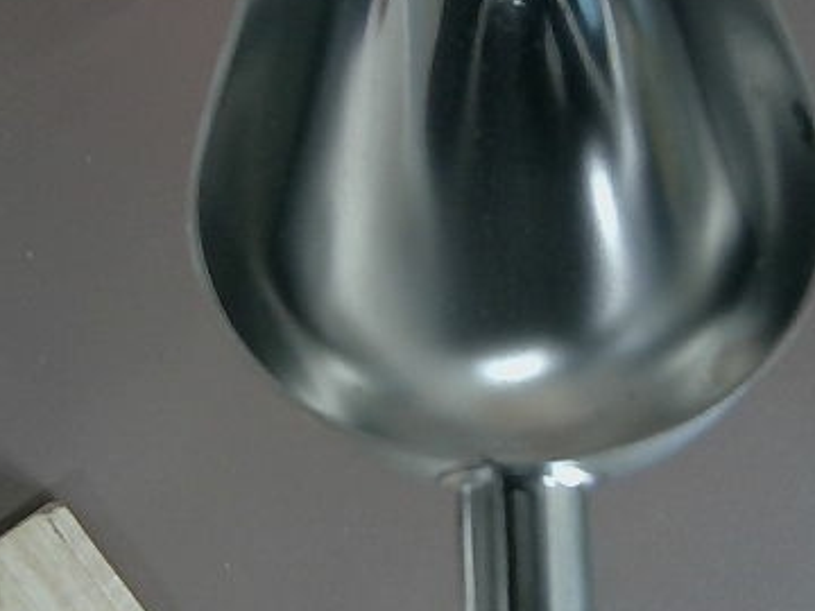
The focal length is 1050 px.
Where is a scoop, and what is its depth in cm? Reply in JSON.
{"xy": [512, 186], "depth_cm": 14.4}
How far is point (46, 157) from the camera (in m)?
0.374
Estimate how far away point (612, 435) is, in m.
0.132
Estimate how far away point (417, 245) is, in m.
0.142
